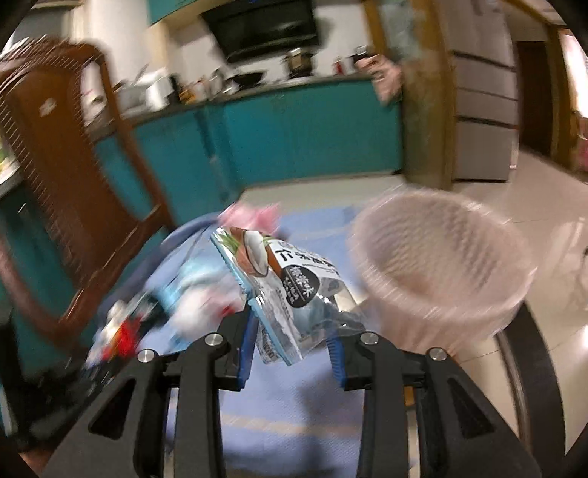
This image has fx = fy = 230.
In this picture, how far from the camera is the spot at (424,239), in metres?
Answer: 0.406
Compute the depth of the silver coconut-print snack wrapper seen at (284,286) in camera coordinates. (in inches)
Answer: 4.1
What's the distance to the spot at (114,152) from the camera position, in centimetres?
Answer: 61.0
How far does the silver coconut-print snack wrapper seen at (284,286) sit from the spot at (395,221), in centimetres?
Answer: 35.0
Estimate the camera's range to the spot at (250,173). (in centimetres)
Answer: 179.8
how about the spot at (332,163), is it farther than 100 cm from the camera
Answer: yes
